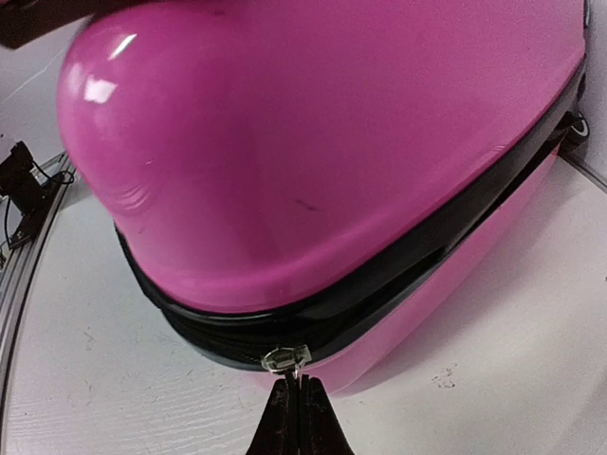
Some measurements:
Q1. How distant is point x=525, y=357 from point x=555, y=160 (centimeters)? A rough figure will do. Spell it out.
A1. Twenty-five centimetres

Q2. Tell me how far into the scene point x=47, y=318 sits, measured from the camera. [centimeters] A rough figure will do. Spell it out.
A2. Thirty centimetres

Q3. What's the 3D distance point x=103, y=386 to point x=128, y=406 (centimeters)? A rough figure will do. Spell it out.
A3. Four centimetres

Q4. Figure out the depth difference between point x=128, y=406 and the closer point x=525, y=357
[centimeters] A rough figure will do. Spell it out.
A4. Four centimetres

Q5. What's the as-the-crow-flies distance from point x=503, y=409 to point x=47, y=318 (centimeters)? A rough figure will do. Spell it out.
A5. Forty-five centimetres

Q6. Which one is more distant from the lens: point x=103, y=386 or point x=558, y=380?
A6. Point x=103, y=386

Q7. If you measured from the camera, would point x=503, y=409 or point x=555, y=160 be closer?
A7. Point x=503, y=409

